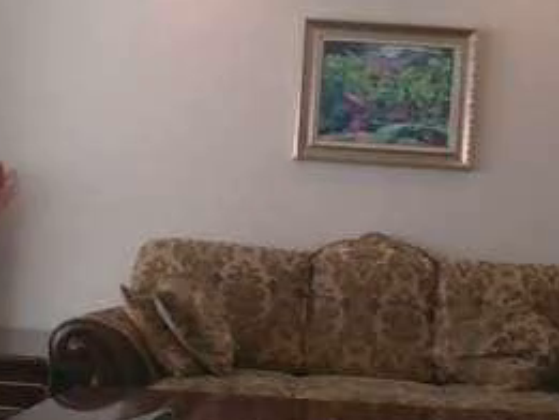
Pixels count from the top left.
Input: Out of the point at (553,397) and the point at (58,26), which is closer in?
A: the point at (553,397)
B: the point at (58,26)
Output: A: the point at (553,397)
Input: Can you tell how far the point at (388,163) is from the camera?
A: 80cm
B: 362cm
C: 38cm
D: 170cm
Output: B: 362cm
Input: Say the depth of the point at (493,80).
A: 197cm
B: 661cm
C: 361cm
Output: C: 361cm
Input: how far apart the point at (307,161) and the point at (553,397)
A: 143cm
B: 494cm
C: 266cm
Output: A: 143cm
